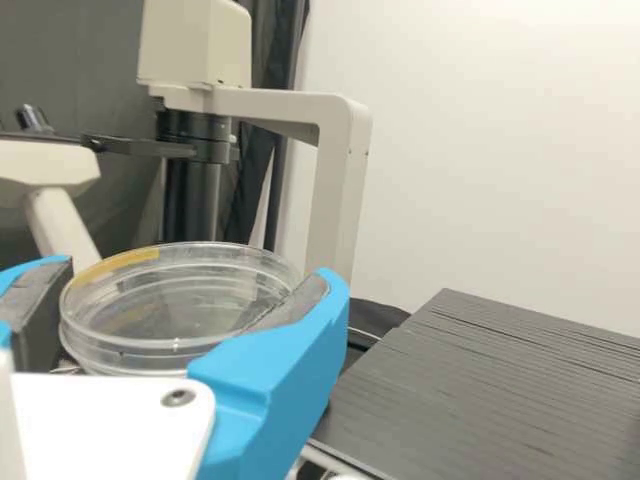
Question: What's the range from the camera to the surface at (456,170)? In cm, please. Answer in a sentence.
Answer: Looking through the camera, the surface at (456,170) is about 103.5 centimetres away.

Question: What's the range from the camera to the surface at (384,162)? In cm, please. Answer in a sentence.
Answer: Looking through the camera, the surface at (384,162) is about 110.9 centimetres away.

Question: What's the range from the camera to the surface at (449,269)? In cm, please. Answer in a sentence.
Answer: Looking through the camera, the surface at (449,269) is about 107.0 centimetres away.

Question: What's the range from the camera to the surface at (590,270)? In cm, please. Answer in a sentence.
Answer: Looking through the camera, the surface at (590,270) is about 93.7 centimetres away.

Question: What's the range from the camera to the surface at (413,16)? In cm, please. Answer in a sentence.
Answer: Looking through the camera, the surface at (413,16) is about 103.4 centimetres away.

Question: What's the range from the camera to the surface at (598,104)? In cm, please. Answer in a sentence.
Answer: Looking through the camera, the surface at (598,104) is about 89.9 centimetres away.

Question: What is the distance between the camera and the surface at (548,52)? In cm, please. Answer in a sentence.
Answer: The z-distance from the camera to the surface at (548,52) is 92.4 centimetres.

